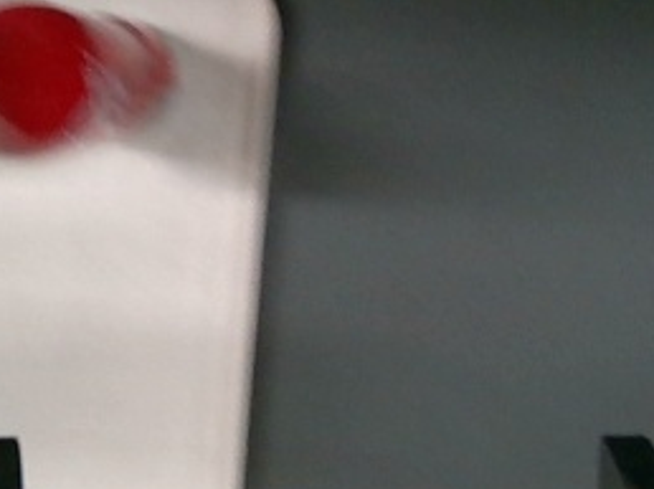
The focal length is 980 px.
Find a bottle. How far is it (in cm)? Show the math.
Pixel: (36, 74)
Endpoints: (6, 3), (6, 148)
Span in the image = 148 - 3 = 145 px
Real span ≈ 4.3 cm
Depth = focal length · real span / span in the image = 980 · 4.3 / 145 = 29.1 cm
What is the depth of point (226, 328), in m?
0.422
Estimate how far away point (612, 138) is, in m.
0.417
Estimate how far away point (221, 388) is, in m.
0.423
